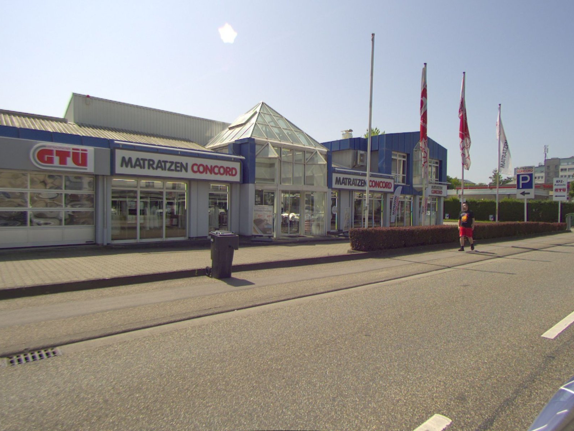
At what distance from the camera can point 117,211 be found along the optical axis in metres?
14.9

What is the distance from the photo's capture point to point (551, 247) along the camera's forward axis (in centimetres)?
1565

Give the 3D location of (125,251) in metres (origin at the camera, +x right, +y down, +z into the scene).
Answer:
(-5.29, 1.15, 11.65)

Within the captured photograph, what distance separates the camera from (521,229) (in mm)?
20960

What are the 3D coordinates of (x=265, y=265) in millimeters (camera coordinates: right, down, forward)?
(-517, 1140, 8505)

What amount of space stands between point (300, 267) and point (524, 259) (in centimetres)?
790

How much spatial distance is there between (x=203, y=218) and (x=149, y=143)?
4231mm

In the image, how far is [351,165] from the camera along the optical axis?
25.0 metres

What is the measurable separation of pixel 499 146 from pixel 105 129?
2041 centimetres

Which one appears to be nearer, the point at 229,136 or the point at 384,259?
the point at 384,259

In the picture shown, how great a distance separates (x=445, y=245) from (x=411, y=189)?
42.6 ft

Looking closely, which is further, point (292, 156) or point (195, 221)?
point (292, 156)

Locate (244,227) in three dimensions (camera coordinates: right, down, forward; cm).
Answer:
(-199, 56, 1675)

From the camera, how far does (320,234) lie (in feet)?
62.1

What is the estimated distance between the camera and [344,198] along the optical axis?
22.0 meters

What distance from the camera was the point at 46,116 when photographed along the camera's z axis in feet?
52.3

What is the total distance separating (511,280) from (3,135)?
1439 cm

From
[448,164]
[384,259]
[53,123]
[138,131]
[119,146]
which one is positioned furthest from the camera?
[448,164]

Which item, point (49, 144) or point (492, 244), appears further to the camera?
point (492, 244)

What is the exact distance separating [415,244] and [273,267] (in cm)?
715

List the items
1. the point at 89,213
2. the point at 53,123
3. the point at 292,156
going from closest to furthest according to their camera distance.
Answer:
the point at 89,213
the point at 53,123
the point at 292,156

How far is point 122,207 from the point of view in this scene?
14651mm

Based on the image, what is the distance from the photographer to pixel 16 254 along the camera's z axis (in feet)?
35.6
